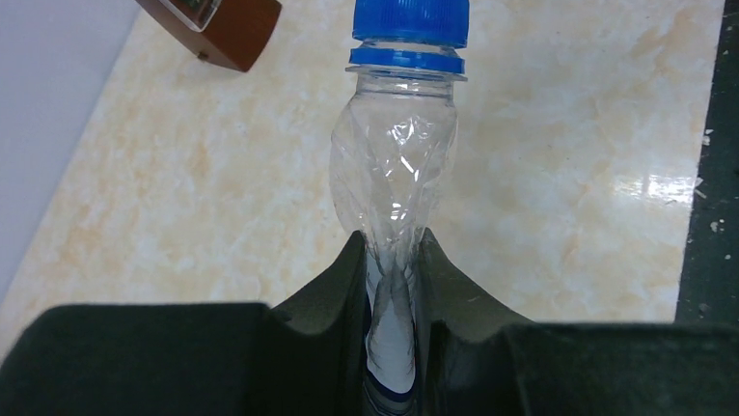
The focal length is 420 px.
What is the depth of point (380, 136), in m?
0.110
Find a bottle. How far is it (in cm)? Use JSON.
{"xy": [396, 125], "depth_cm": 10.9}
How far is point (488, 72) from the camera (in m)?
0.348
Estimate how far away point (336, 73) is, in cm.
41.7
